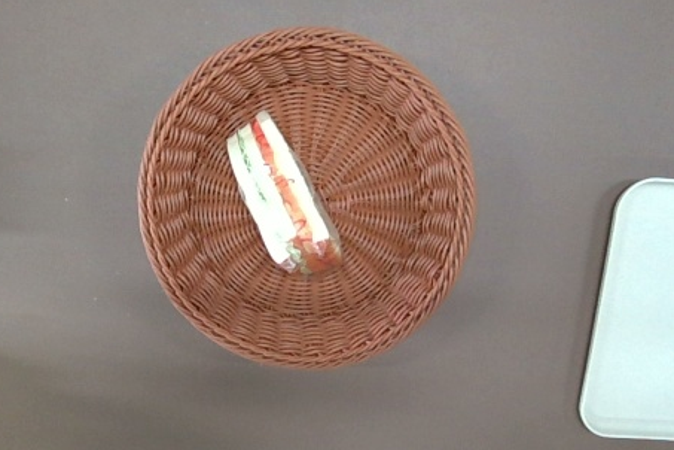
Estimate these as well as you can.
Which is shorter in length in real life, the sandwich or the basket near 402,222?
The sandwich.
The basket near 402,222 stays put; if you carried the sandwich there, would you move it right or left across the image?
Right.
